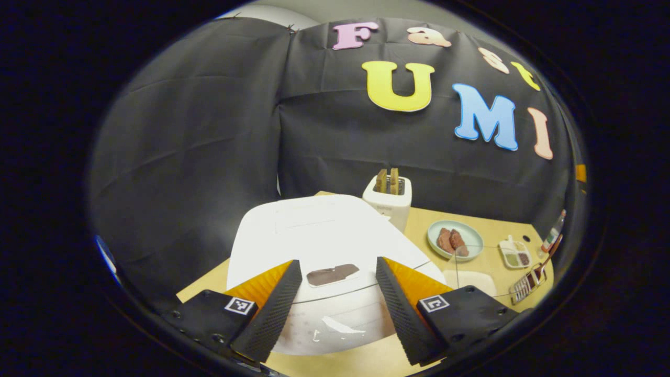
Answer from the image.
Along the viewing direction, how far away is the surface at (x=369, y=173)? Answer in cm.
82.7
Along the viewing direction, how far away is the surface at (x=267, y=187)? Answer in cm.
94.0
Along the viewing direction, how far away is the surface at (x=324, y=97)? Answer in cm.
76.6
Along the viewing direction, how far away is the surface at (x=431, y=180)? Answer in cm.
71.0
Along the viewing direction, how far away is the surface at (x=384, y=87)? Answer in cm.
64.2
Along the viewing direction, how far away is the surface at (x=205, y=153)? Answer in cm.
57.5
